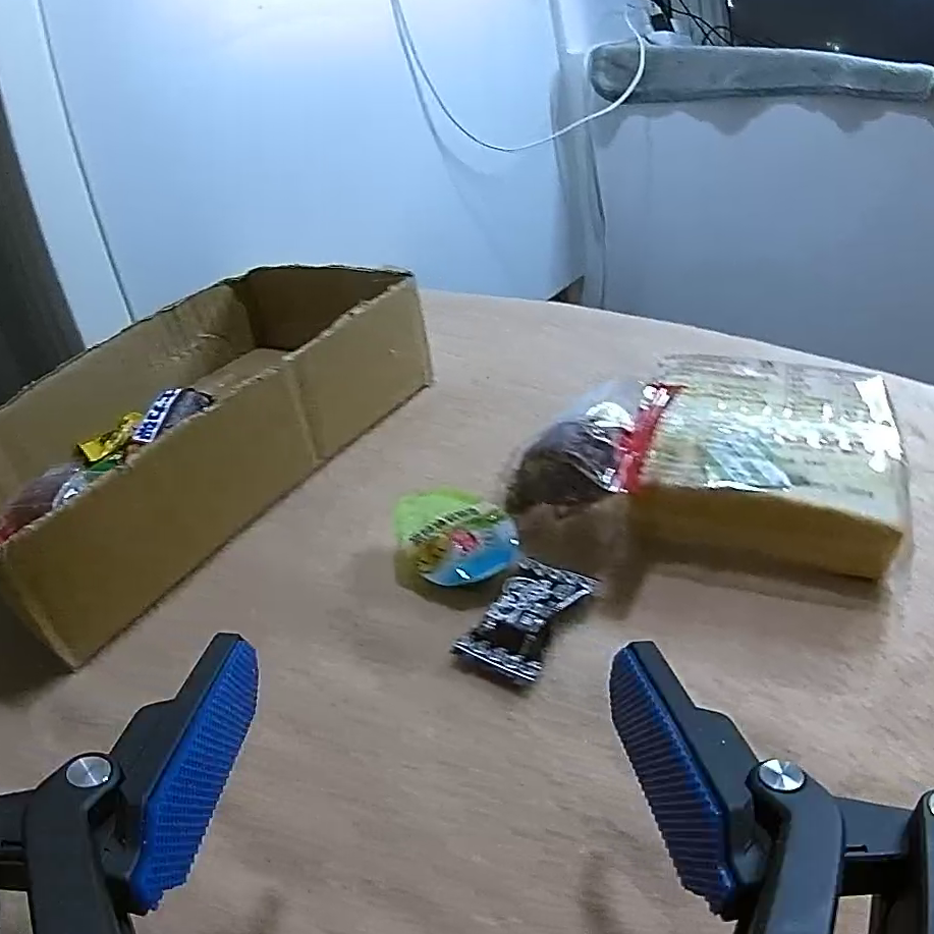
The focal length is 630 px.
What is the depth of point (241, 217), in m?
0.42
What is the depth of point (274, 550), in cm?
25.6
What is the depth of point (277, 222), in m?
0.44
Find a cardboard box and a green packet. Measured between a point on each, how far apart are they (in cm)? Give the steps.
Cardboard box: at (303, 354), depth ≈ 26.7 cm
Green packet: at (455, 538), depth ≈ 21.8 cm
Gap in the image plane ≈ 9.9 cm
Depth gap = 26.7 − 21.8 = 4.9 cm
Distance = √(gap in the image plane² + depth gap²) = √(9.9² + 4.9²) = 11.0 cm
